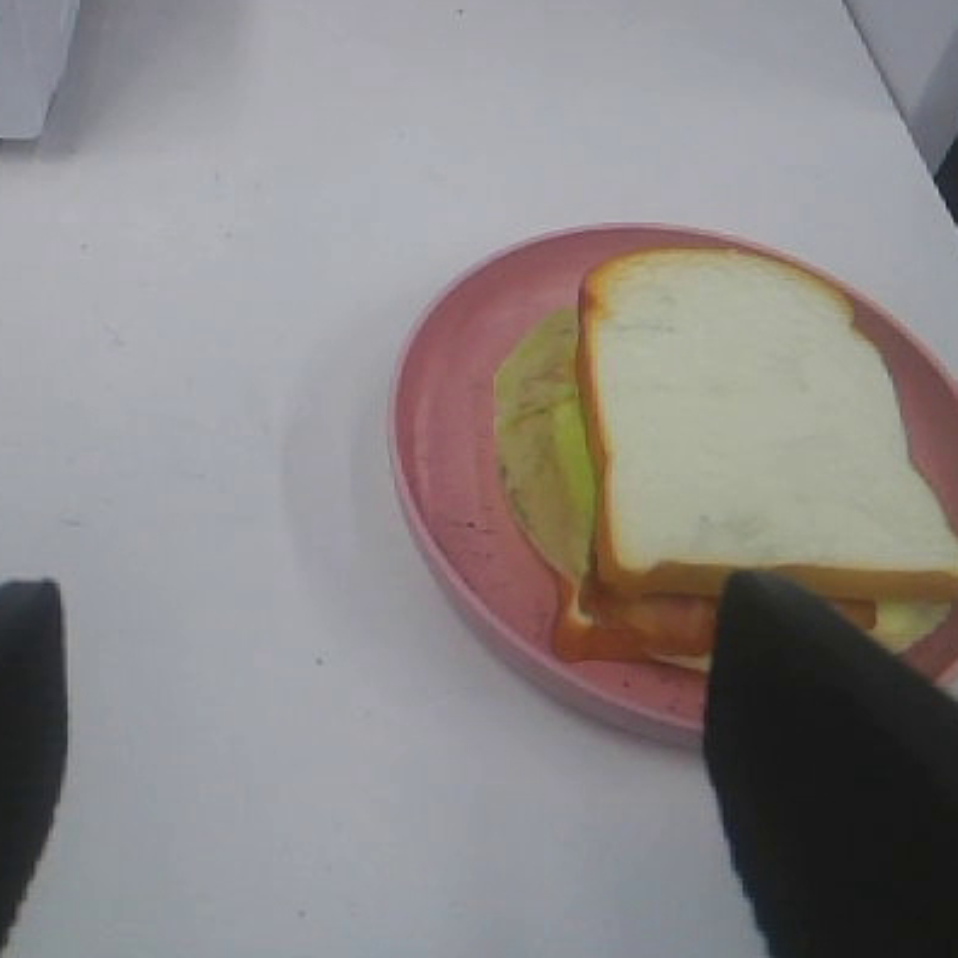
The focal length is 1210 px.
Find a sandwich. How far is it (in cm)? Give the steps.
Pixel: (697, 422)
Endpoints: (522, 529), (898, 410)
Apparent size = sqrt((898 - 522)^2 + (529 - 410)^2) = 394 px
Real size ≈ 12.9 cm
Distance = focal length * real size / apparent size = 1210 * 12.9 / 394 = 39.6 cm
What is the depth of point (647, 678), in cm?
38.0
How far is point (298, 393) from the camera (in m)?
0.452
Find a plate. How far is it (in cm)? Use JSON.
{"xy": [499, 584], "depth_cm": 40.1}
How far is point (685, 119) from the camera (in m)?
0.575
